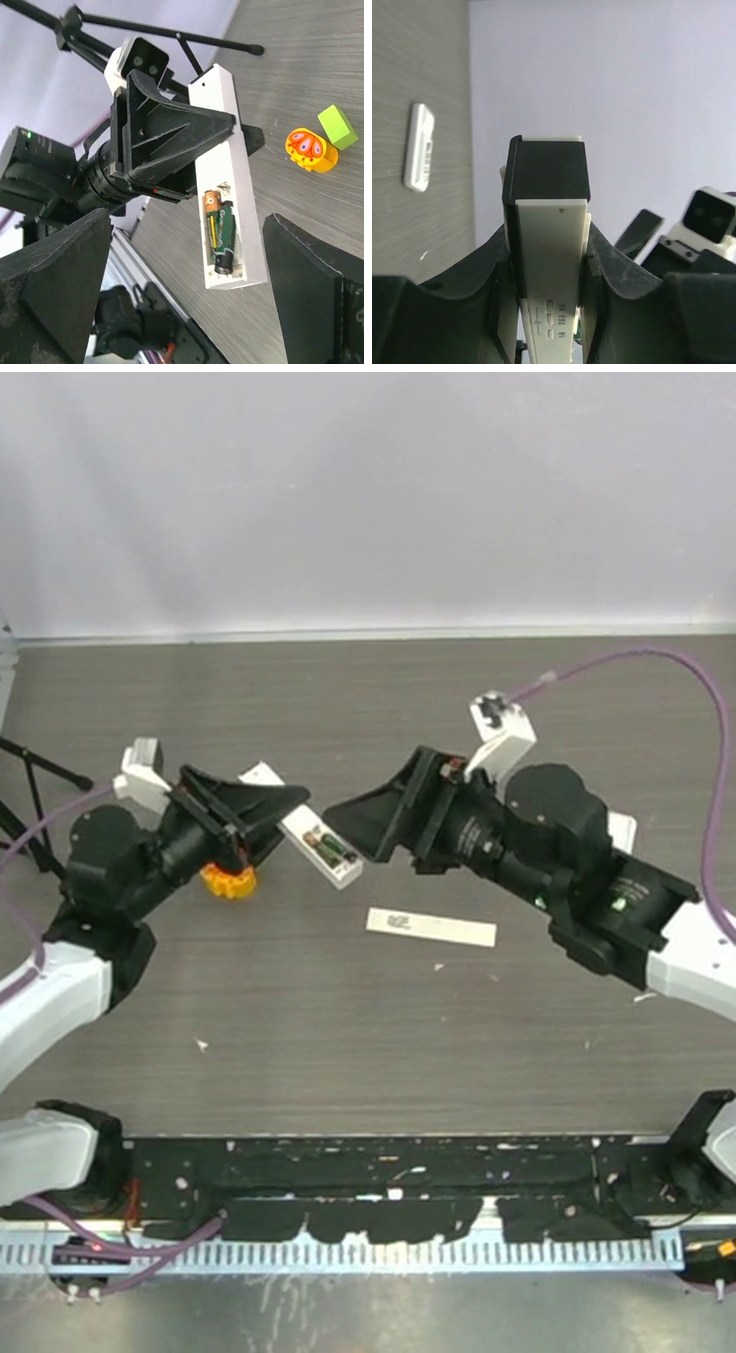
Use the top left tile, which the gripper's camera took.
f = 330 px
Distance, please: fingertips to the white remote control at x=239, y=178. Reply in plain English. That's about 2.4 inches.
